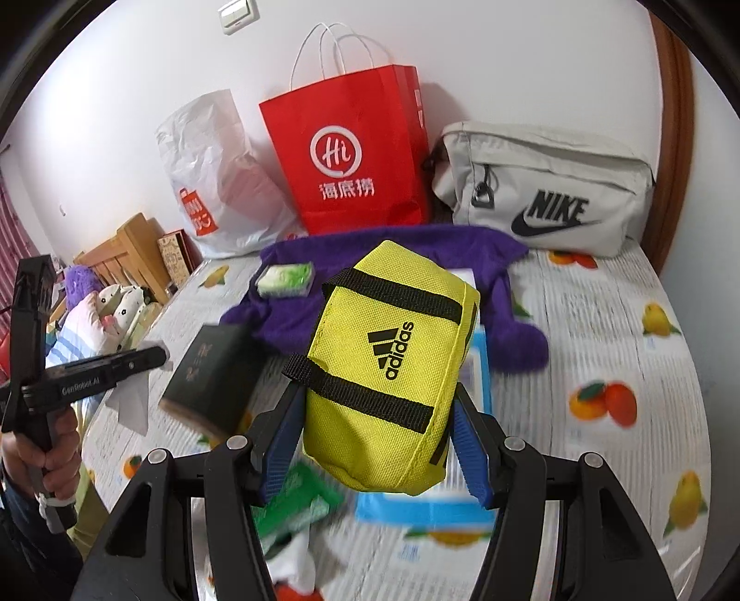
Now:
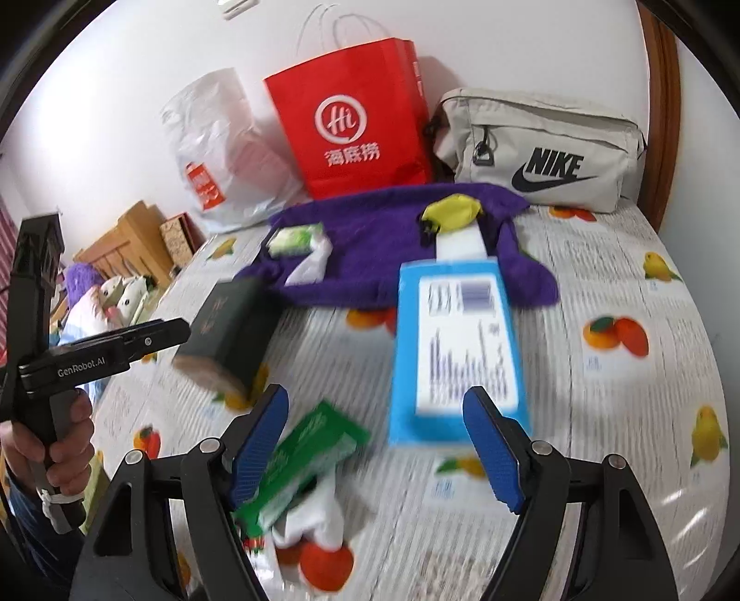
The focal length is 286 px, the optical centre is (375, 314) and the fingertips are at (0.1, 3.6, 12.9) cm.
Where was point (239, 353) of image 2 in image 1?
[222, 402]
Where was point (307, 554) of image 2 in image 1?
[283, 594]
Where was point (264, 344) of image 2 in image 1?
[248, 391]
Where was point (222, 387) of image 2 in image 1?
[205, 432]
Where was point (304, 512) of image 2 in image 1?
[280, 562]
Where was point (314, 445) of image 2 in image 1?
[290, 503]
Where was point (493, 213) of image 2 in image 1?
[488, 264]
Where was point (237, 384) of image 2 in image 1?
[219, 433]
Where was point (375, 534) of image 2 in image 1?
[344, 584]
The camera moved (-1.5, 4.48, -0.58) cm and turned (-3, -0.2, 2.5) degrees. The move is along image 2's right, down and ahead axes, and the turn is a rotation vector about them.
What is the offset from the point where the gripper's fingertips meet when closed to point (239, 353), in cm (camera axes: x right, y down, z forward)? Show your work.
Same point in image 1: (222, 402)
Lens distortion: too large to triangulate
Depth ≈ 25.7 cm
Right of the camera ≈ -13.4 cm
Down from the camera ≈ 3.8 cm
From the fingertips = (right, down, depth) - fingertips = (-13.4, 3.8, 25.7) - (0.1, 3.6, 12.9) = (-13.5, 0.2, 12.8) cm
Would closing now pinch that exact spot? no
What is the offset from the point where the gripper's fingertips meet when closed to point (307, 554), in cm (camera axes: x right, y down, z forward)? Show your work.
Same point in image 1: (283, 594)
Lens distortion: too large to triangulate
Depth ≈ 15.8 cm
Right of the camera ≈ -5.3 cm
Down from the camera ≈ 18.6 cm
From the fingertips = (right, down, depth) - fingertips = (-5.3, 18.6, 15.8) - (0.1, 3.6, 12.9) = (-5.4, 15.0, 2.9) cm
Would closing now pinch that exact spot? no
